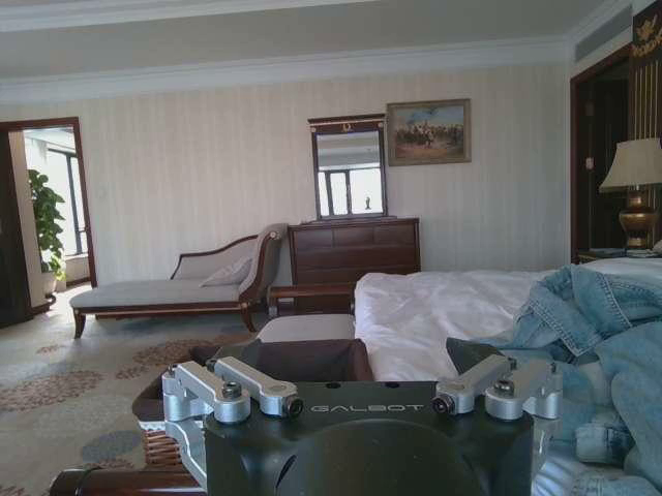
1. Distance of the point at (487,121) from camera < 2 metres?
no
2. Distance of the point at (41,128) from camera < 10 metres?
yes
3. Distance of the point at (43,329) from camera < 9 metres?
yes
4. Distance of the point at (248,203) from camera < 2 metres?
no
